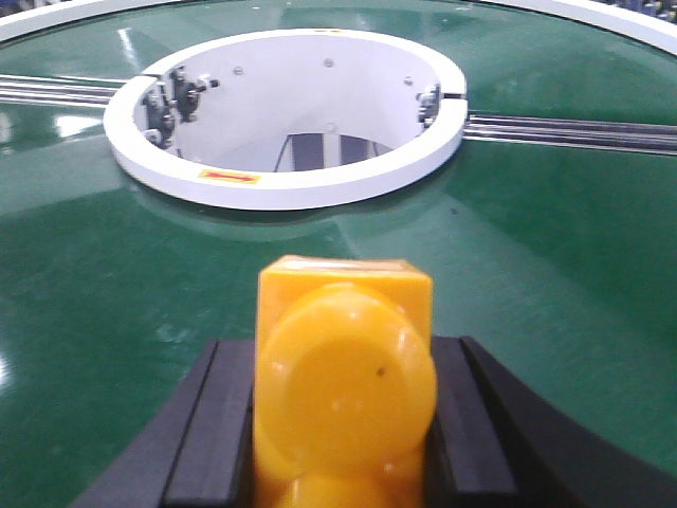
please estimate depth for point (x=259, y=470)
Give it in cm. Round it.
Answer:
Approximately 9 centimetres
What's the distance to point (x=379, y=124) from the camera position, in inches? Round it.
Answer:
Approximately 47 inches
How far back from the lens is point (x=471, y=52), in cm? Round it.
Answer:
Approximately 114 centimetres
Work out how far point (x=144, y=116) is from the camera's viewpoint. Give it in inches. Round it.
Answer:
Approximately 34 inches
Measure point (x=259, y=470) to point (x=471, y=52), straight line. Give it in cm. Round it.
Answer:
Approximately 118 centimetres
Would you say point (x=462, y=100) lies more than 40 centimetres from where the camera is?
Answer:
Yes
